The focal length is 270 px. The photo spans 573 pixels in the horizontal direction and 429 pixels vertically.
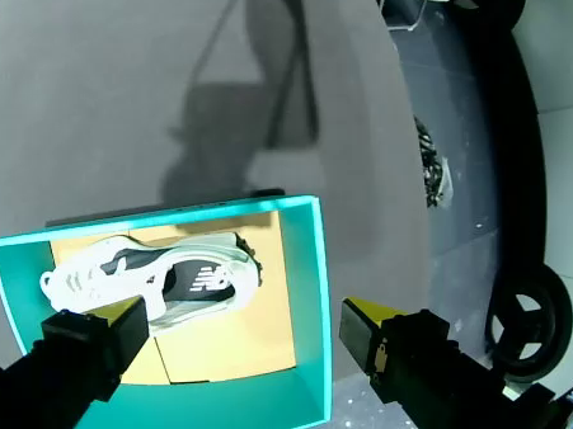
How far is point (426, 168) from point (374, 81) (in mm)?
754

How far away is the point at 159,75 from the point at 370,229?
405 millimetres

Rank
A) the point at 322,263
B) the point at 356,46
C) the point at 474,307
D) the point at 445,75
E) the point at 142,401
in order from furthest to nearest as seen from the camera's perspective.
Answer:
the point at 474,307 > the point at 445,75 > the point at 356,46 > the point at 142,401 > the point at 322,263

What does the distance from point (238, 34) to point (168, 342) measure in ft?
1.604

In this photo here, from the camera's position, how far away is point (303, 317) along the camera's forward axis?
1.103 ft

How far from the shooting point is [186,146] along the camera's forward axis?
34.3cm

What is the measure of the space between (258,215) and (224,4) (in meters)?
0.355

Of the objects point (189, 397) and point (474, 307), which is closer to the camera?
point (189, 397)

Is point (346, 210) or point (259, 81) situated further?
point (346, 210)

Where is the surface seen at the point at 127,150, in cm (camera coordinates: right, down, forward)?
(-22.0, -8.9, 32.0)

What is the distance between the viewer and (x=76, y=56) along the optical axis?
278mm

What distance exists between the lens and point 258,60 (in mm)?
360

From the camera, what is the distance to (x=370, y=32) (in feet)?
1.345

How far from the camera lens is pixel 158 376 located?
34.2 centimetres

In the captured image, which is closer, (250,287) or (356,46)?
(250,287)

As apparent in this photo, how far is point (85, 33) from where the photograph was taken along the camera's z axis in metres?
0.277

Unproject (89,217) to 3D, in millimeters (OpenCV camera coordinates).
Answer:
(-280, 7, 310)

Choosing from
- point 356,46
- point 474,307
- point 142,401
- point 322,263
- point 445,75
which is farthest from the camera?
point 474,307

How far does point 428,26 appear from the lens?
1351 millimetres

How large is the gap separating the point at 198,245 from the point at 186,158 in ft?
0.439

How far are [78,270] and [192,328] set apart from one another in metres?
0.184

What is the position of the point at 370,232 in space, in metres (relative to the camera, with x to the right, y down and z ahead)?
(0.138, 0.031, 0.427)

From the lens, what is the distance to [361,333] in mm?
93
